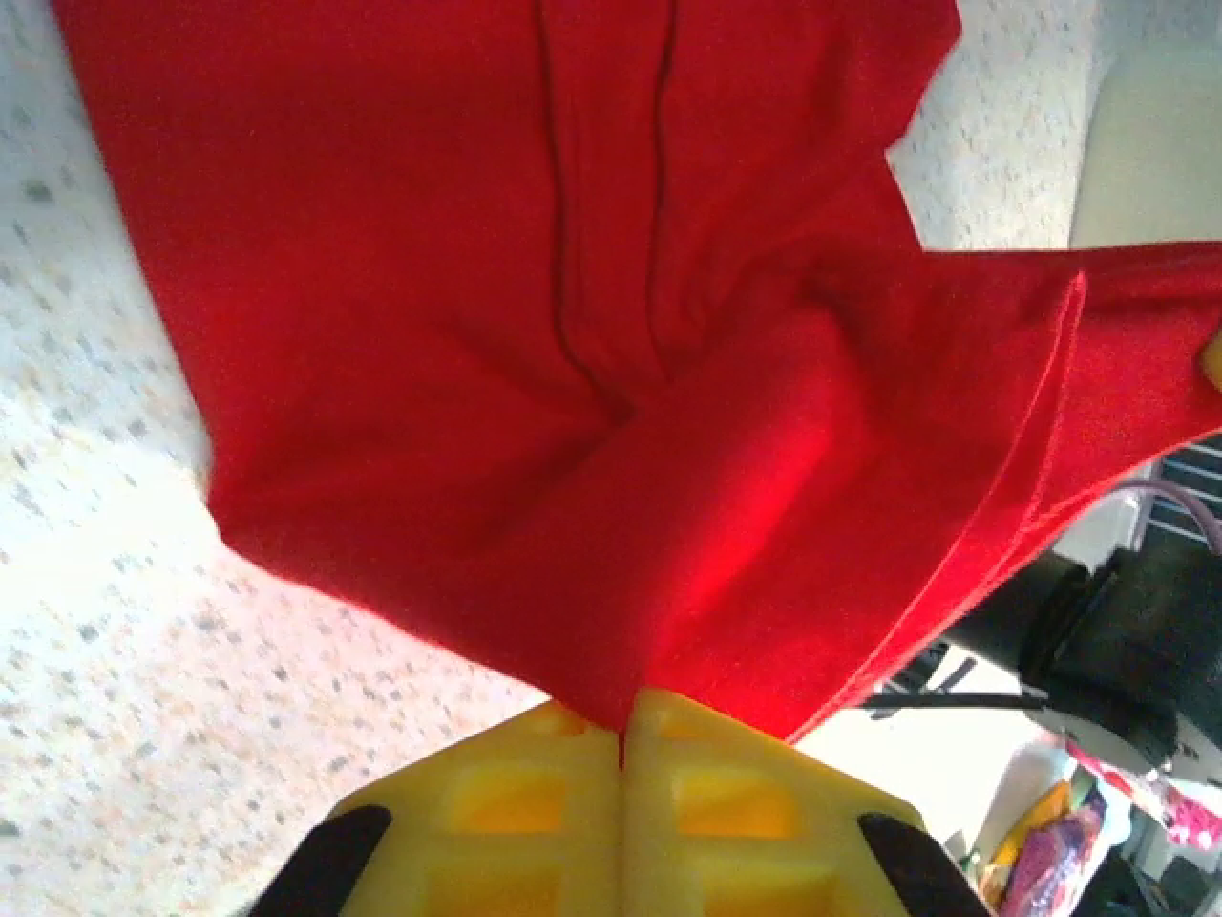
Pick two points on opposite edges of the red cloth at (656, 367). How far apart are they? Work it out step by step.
Actual size ≈ 23.3 cm
Edges: (186, 367), (1192, 367)
Size in pixels = 1192 - 186 = 1006 px
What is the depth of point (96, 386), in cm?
14.6
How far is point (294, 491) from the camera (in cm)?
17.1
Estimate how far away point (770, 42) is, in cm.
21.5
